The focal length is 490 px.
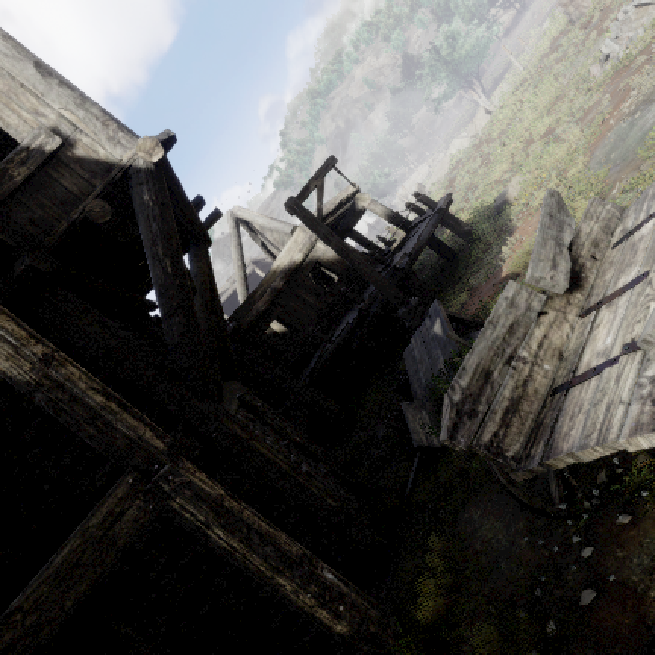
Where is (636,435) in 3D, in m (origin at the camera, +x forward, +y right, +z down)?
(2.28, 1.46, 0.52)

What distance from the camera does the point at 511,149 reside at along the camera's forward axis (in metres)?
19.4

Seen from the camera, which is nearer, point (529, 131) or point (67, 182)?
point (67, 182)

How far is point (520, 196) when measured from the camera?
46.4 ft

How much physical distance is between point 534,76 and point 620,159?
17.8 m

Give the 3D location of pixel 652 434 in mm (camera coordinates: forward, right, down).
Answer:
(2195, 1483, 495)

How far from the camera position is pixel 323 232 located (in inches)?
437

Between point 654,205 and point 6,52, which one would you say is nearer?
point 654,205

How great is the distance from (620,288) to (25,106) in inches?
271

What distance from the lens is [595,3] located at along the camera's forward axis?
2056cm

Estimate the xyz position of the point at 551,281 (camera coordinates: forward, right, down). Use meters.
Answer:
(3.91, 1.78, -0.35)

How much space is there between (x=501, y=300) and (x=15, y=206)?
584 cm

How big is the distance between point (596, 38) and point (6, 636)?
914 inches

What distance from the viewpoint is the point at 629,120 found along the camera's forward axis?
9901 mm

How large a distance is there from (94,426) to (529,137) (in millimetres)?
19660

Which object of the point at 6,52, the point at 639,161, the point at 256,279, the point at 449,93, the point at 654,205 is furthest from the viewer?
the point at 449,93

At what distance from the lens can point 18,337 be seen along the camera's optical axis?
12.7 ft

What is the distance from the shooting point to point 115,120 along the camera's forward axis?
631cm

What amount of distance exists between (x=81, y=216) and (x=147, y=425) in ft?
11.4

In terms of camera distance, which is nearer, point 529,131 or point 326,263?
point 326,263

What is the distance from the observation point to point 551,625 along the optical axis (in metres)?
2.87

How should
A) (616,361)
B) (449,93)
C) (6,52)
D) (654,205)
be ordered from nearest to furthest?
(616,361)
(654,205)
(6,52)
(449,93)

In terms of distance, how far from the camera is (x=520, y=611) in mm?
3111
